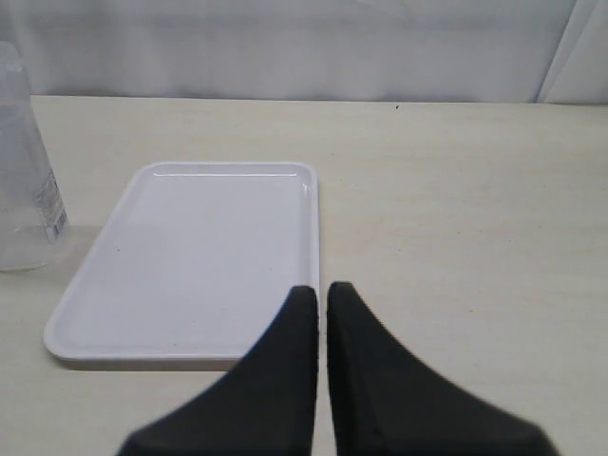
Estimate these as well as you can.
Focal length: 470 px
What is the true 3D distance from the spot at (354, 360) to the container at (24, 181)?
33.5 cm
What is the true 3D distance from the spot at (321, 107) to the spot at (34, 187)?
38.9 cm
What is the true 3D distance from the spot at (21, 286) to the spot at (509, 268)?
38.6 cm
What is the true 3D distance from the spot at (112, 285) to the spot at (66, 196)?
14.3 cm
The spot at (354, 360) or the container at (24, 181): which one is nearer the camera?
the spot at (354, 360)
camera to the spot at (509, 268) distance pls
38.9 cm
